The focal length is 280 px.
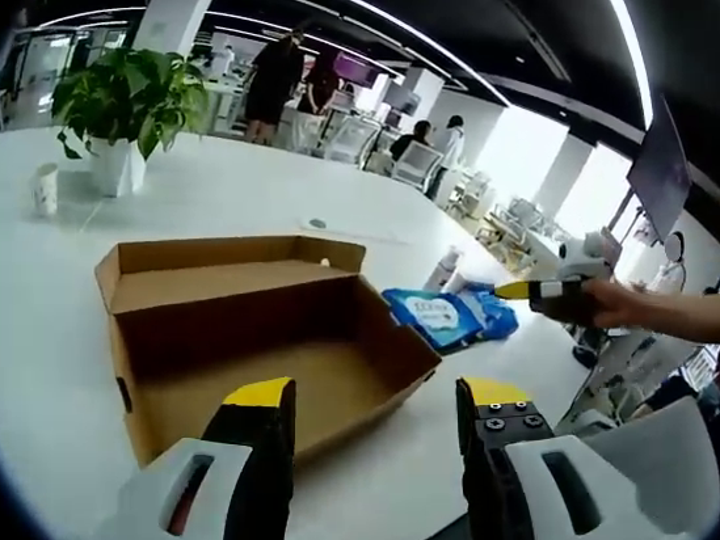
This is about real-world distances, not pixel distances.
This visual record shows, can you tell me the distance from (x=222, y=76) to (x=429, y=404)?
5913 millimetres

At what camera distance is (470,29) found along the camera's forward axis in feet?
9.590

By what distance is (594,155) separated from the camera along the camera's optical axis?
3.310 metres

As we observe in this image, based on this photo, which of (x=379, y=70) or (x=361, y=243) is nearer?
(x=361, y=243)

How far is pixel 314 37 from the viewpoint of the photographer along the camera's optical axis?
4.568m

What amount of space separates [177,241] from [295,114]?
2.693m

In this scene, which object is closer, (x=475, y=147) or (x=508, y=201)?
(x=508, y=201)

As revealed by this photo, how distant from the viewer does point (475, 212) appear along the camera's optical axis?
177.30 inches

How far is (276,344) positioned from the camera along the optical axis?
0.320m

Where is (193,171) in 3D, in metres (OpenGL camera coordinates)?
(-0.438, 0.250, -0.592)

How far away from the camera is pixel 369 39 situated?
4.759 m

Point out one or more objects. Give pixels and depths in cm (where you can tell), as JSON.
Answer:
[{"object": "paper cup", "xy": [45, 190]}, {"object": "potted plant", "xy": [123, 112]}, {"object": "brown cardboard shoe box", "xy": [257, 328], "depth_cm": 29.0}]

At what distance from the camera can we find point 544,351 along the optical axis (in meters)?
0.545

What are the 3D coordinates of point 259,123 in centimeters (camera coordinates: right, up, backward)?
(-106.3, 148.0, -242.4)

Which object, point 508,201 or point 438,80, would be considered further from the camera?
point 438,80

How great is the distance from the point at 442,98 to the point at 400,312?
748.6 centimetres

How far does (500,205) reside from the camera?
4508 millimetres

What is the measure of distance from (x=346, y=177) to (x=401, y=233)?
390mm
